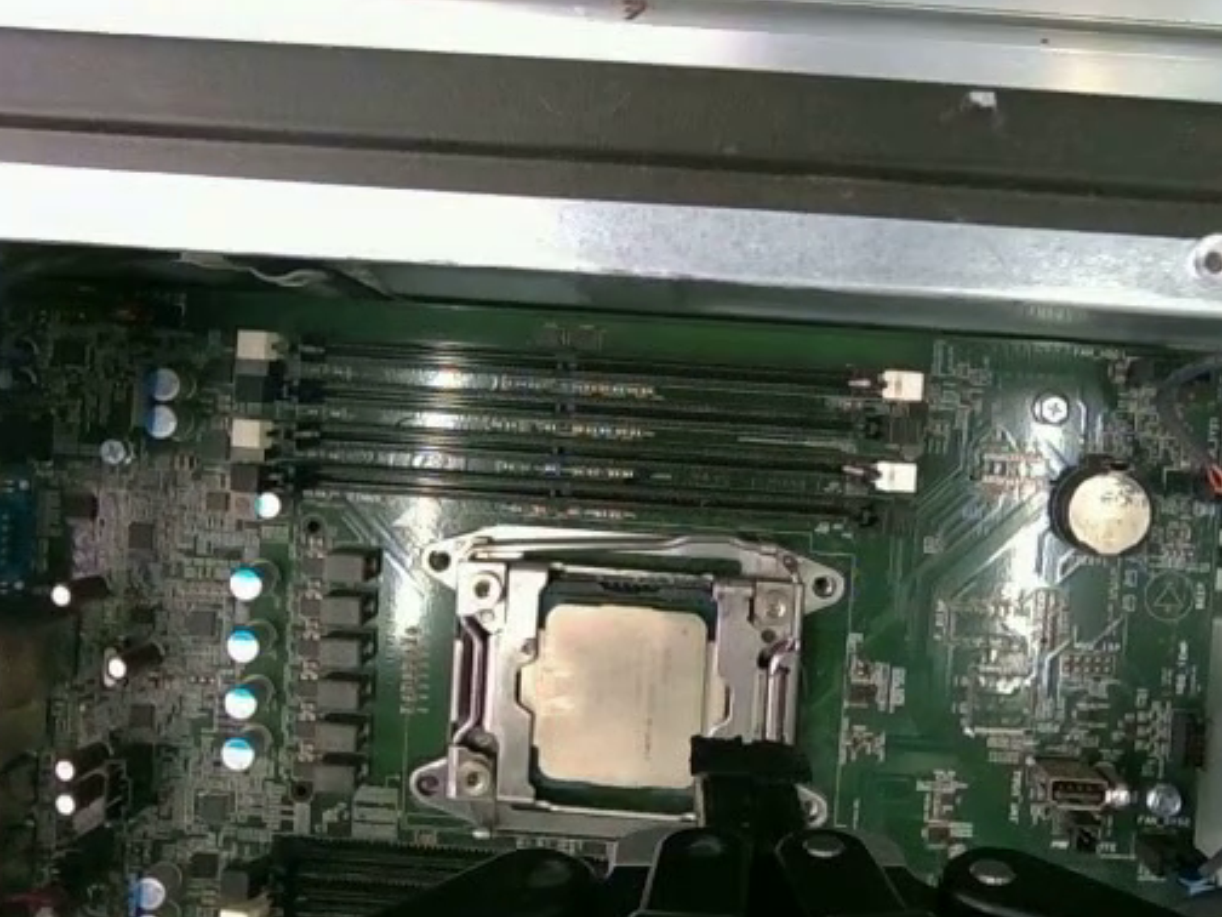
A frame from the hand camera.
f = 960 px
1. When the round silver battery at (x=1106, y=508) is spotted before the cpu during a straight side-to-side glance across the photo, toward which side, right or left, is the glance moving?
left
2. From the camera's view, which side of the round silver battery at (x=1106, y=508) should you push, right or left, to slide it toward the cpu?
right
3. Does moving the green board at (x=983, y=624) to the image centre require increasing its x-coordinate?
no
